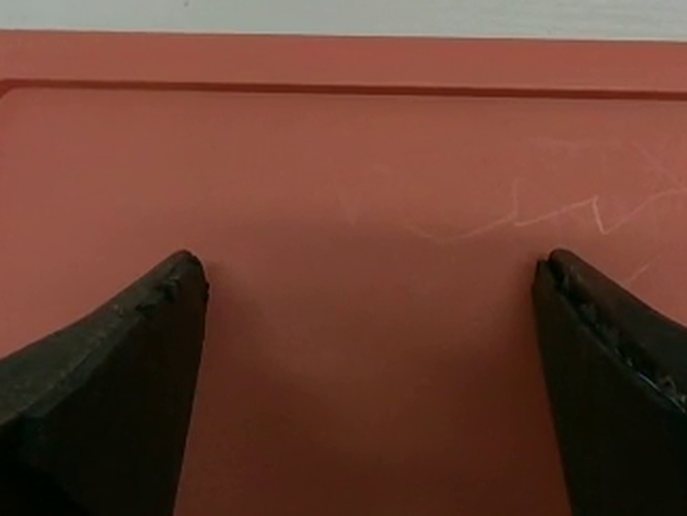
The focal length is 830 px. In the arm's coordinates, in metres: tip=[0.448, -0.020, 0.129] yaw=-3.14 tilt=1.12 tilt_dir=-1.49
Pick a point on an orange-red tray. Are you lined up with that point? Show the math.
Orange-red tray: pixel (366, 193)
Where the gripper would land if lowered vertically: (373, 275)
Offset right in the picture ≈ -0.001 m
Offset up in the picture ≈ 0.016 m
Picture right, in the arm's axes = (cos(yaw), sin(yaw)) = (cos(-3.14), sin(-3.14)) = (-1.000, -0.002)
Picture up, in the arm's axes = (-sin(yaw), cos(yaw)) = (0.002, -1.000)
Move = offset right × picture right + offset up × picture up = -0.001 × (-1.000, -0.002) + 0.016 × (0.002, -1.000) = (0.001, -0.016) m
Target = tip + move = (0.448, -0.020) + (0.001, -0.016) = (0.449, -0.036) m
Distance to move = √(0.001² + (-0.016)²) = 0.016 m
Lined up (within 0.02 m)? 0.016 < 0.02, so yes
